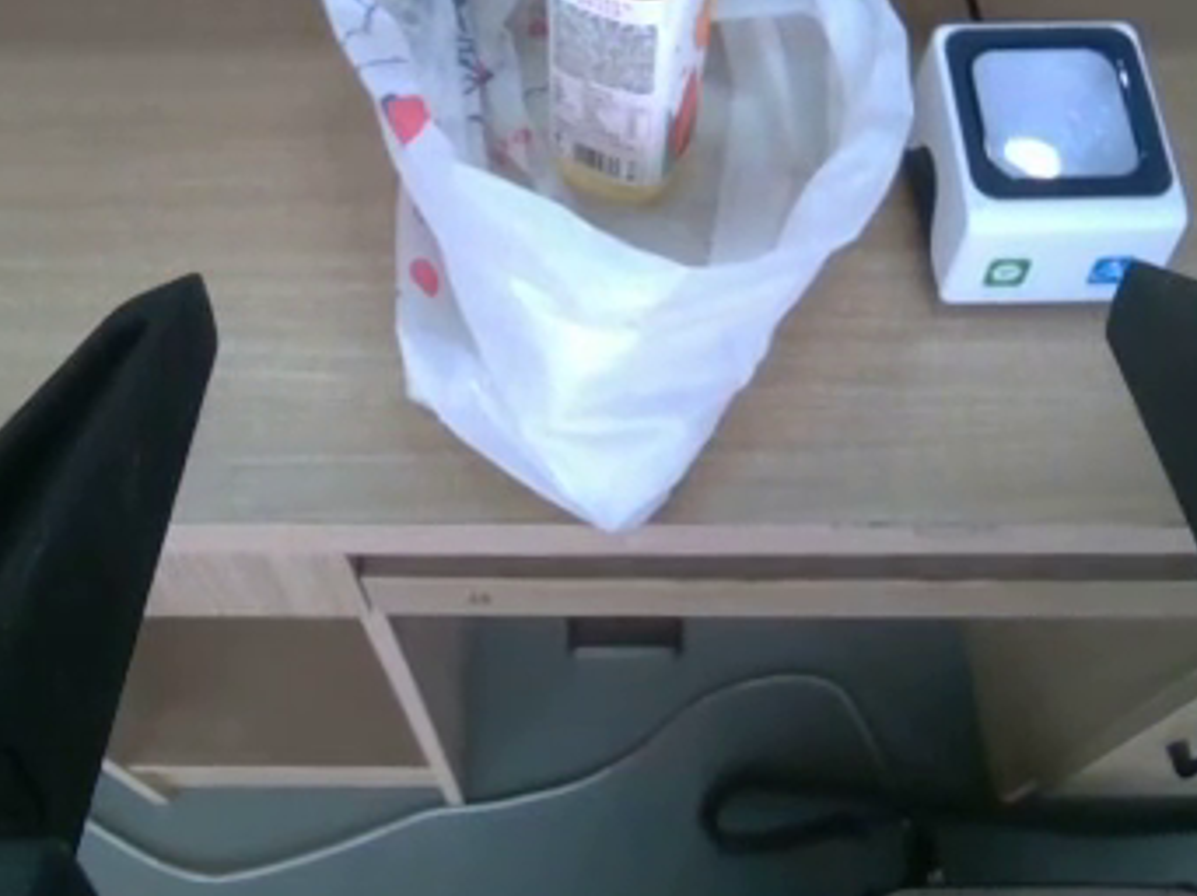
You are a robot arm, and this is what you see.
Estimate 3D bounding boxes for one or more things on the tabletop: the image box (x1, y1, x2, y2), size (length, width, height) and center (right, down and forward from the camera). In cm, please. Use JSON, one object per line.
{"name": "white scanner box", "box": [910, 21, 1186, 304], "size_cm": [10.7, 9.9, 6.8], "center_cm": [18.5, -11.8, 50.7]}

